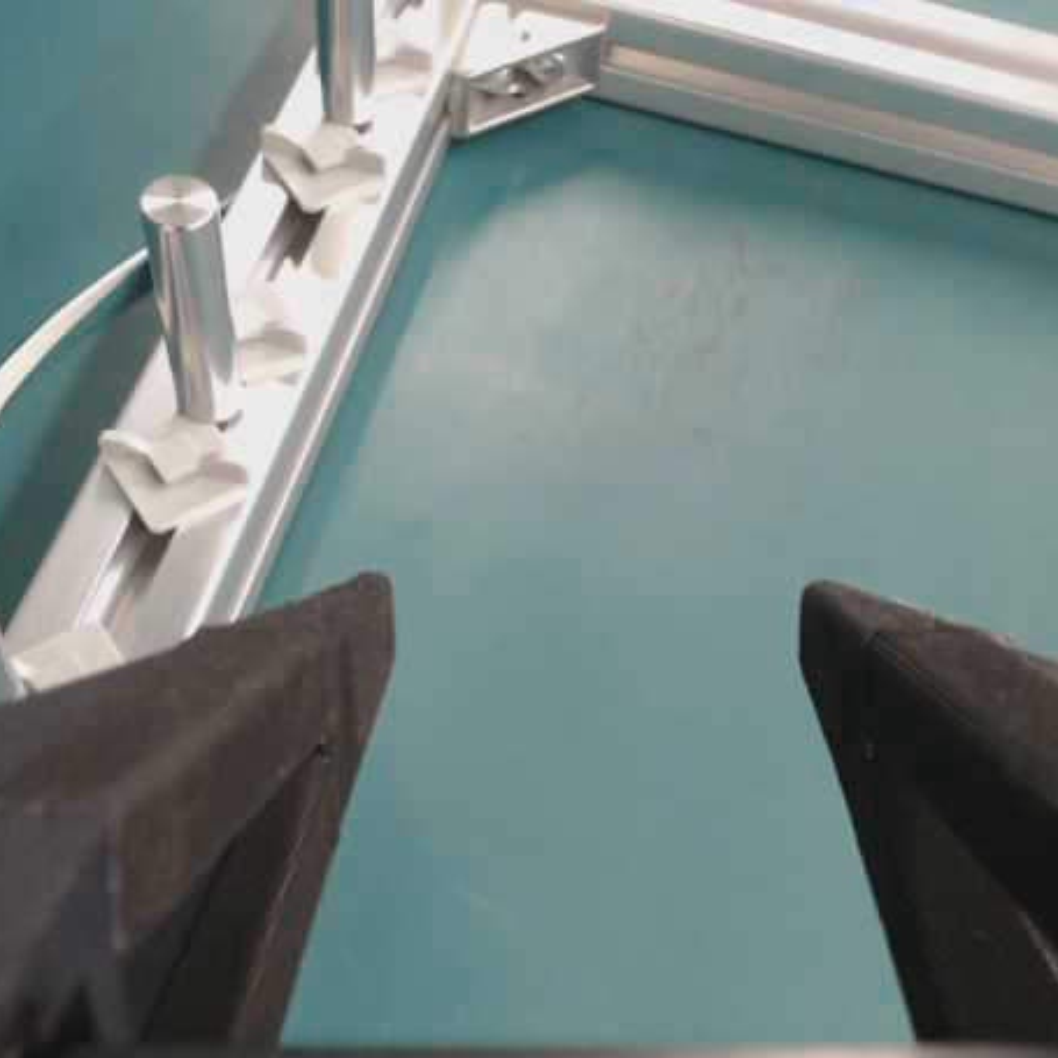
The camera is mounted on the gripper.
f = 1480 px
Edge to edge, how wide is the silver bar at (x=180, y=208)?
12 mm
